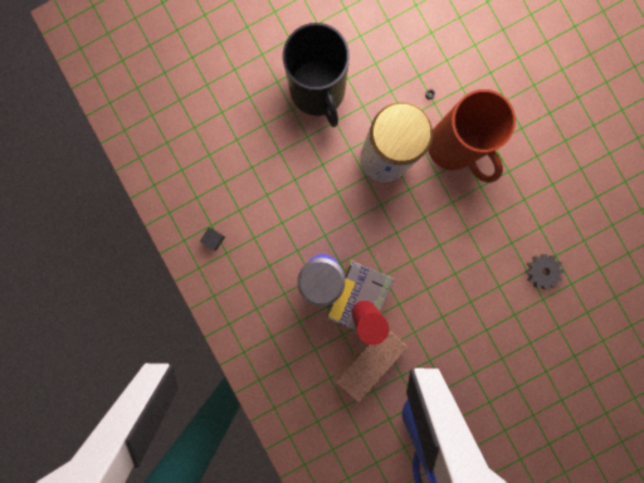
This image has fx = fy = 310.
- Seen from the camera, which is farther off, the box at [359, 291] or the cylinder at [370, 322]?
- the box
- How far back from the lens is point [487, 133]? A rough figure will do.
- ~43 cm
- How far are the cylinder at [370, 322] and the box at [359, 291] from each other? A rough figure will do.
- ~8 cm
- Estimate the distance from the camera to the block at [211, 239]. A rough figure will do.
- ~46 cm
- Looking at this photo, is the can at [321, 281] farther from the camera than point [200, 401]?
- no
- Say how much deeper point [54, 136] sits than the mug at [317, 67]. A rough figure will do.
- ~83 cm
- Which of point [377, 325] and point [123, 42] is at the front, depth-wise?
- point [377, 325]
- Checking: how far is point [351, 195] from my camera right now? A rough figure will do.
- ~47 cm
